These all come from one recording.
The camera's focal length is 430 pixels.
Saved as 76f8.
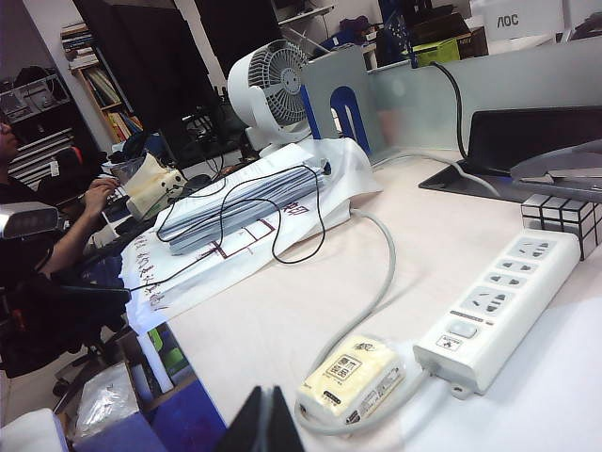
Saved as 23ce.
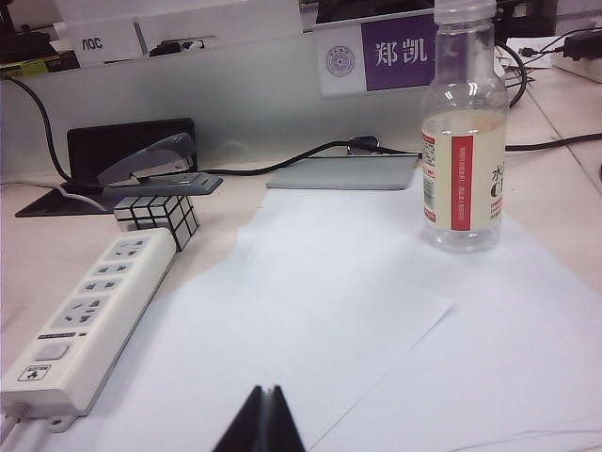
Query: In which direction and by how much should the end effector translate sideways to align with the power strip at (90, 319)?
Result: left by 15.5 centimetres
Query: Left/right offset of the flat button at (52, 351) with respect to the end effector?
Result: left by 16.9 centimetres
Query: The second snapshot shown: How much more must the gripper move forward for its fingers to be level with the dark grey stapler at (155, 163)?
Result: approximately 33.3 centimetres
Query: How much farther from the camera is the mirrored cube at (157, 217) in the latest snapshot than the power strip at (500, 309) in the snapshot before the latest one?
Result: 8.4 centimetres
